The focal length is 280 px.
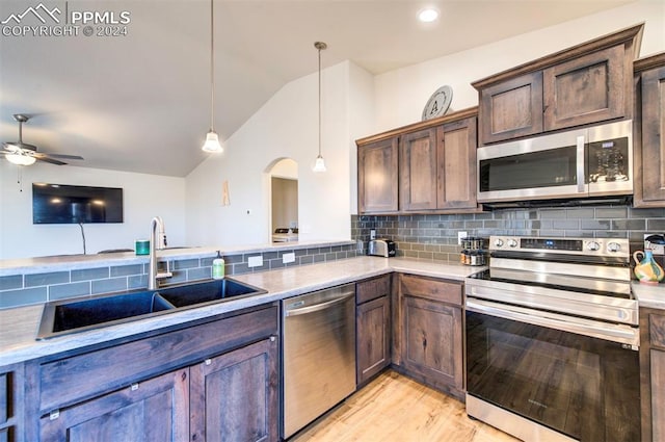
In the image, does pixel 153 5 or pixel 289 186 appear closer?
pixel 153 5

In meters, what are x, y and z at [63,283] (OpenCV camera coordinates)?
(-1.39, 0.32, 1.46)

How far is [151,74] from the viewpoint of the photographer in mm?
3191

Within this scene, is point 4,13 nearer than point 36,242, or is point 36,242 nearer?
point 4,13

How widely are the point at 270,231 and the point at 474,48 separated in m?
3.34

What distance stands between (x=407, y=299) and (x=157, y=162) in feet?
17.3

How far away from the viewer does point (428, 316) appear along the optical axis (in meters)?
2.20

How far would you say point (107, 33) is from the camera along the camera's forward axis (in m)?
2.61

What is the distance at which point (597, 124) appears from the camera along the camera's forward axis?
5.56 feet

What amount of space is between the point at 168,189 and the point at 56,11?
410cm

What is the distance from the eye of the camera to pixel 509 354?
175 cm

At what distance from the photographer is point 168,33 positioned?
2.75 m

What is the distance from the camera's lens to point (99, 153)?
461 centimetres

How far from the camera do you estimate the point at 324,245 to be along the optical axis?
8.91 feet

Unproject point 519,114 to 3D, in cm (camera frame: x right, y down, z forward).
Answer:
(132, -75, 200)

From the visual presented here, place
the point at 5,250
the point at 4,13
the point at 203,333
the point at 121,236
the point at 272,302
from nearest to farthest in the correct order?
the point at 203,333 < the point at 272,302 < the point at 4,13 < the point at 5,250 < the point at 121,236

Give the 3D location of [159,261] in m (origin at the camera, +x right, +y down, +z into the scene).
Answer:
(-1.07, 0.25, 1.75)

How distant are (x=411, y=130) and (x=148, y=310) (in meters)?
2.48

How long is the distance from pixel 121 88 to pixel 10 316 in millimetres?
3028

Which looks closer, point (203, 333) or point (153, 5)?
point (203, 333)

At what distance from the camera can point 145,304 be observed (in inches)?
63.6

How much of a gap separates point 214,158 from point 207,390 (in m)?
4.71

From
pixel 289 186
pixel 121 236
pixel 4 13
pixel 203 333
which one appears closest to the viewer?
pixel 203 333
